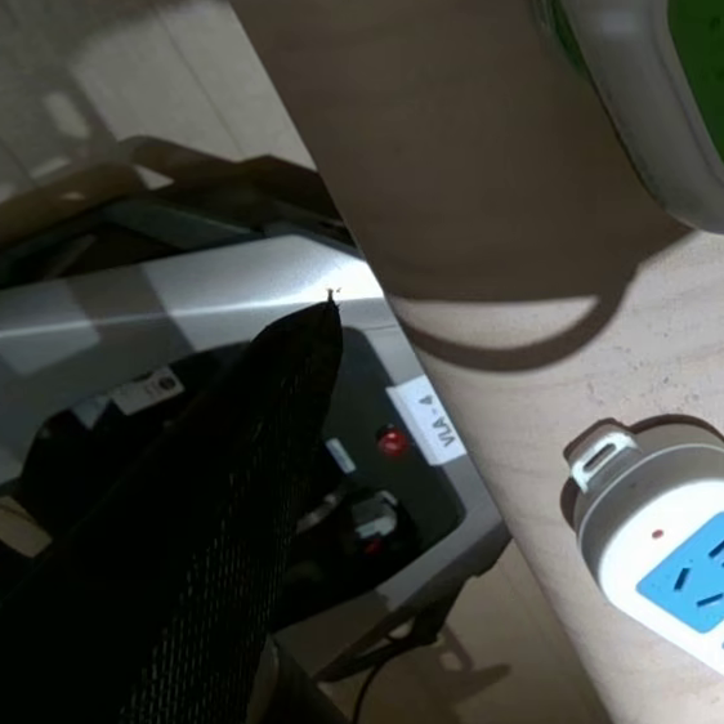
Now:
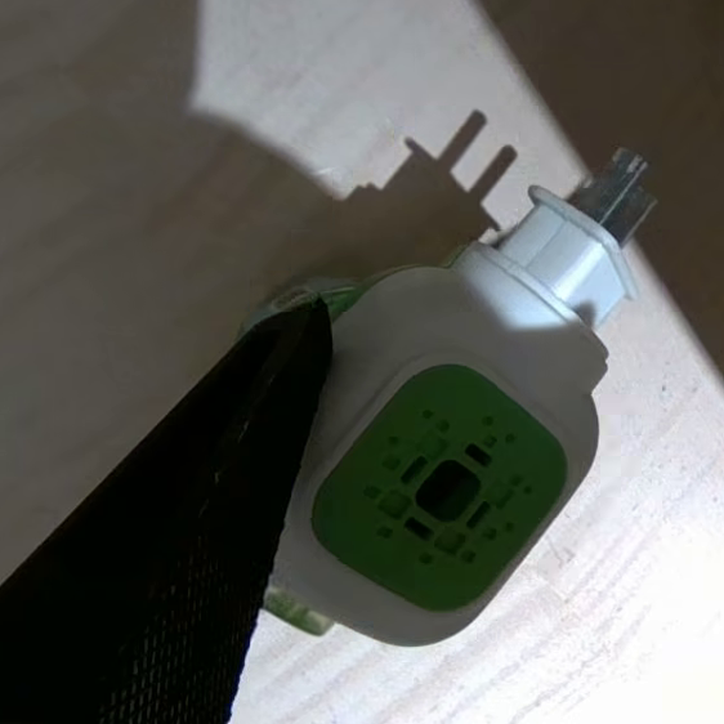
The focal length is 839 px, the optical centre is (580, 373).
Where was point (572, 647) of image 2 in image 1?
out of view
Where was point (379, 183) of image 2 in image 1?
out of view
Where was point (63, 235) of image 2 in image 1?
out of view
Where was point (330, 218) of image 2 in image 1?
out of view
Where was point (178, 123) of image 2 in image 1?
out of view
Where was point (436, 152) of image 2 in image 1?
out of view
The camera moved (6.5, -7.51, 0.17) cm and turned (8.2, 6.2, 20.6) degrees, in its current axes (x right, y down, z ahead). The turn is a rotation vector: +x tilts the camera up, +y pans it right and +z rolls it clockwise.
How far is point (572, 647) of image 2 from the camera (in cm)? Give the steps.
In image 1: out of view, so can't triangulate
Depth ~ 25.4 cm
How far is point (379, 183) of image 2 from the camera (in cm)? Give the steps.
In image 1: out of view, so can't triangulate
Depth ~ 19.7 cm
